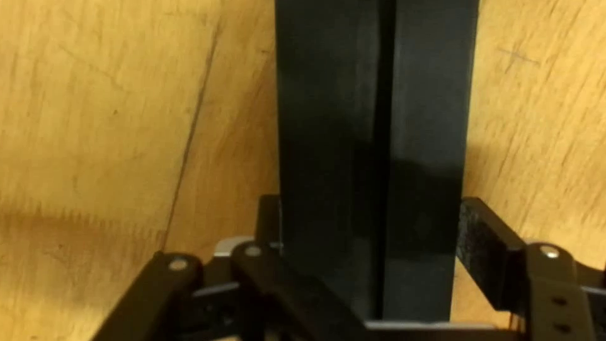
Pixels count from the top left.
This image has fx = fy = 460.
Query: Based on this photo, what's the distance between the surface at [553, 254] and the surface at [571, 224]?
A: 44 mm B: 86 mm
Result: B
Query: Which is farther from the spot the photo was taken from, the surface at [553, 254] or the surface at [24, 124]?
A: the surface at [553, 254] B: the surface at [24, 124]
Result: B
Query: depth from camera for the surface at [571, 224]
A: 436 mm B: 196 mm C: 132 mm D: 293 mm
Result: B
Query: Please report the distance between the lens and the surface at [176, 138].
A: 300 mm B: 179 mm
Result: B
